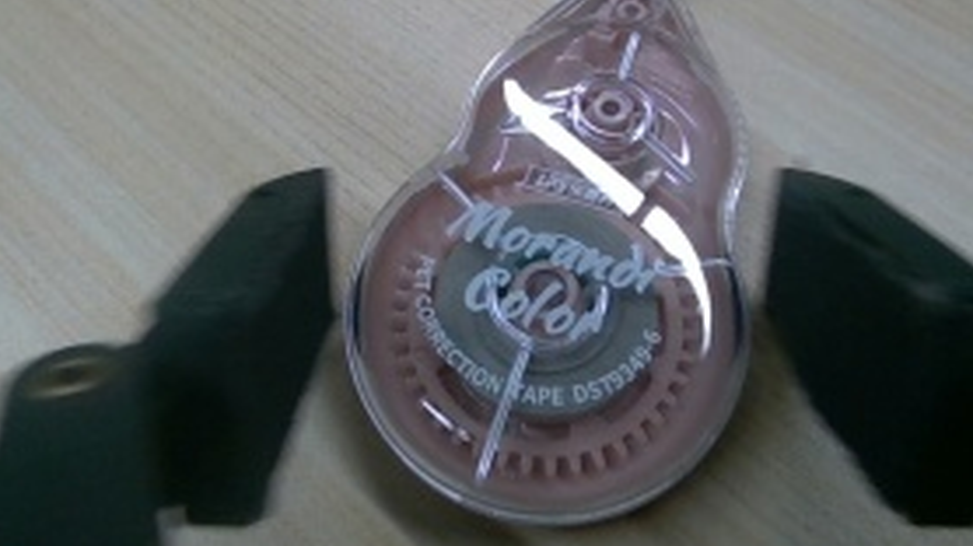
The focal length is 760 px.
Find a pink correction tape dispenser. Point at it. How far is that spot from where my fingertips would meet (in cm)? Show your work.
Where the fingertips would meet: pixel (545, 215), depth ≈ 11.2 cm
Pink correction tape dispenser: pixel (568, 292), depth ≈ 8.5 cm
Ahead = object depth − fingertip depth = 8.5 − 11.2 = -2.7 cm
Right of the fingertips ≈ 0.0 cm
Down from the fingertips ≈ 0.7 cm
Straight-line distance = √(ahead² + right² + down²) = √((-2.7)² + 0.0² + 0.7²) = 2.8 cm
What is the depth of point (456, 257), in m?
0.088
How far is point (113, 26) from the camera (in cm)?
14.0
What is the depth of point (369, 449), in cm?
10.5
